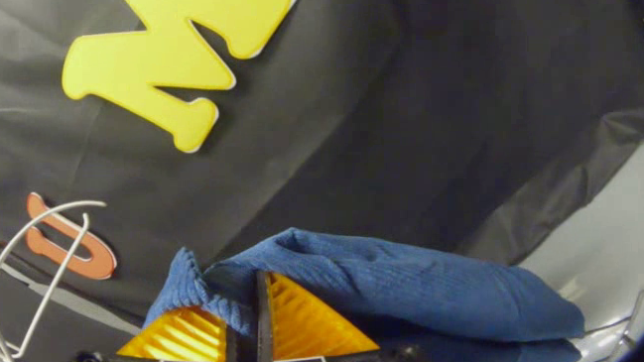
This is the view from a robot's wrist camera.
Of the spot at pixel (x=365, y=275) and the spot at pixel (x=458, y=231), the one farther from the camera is the spot at pixel (x=458, y=231).
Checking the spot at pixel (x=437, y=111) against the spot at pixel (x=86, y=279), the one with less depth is the spot at pixel (x=437, y=111).
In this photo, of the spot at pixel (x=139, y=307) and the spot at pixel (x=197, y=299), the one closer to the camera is the spot at pixel (x=197, y=299).
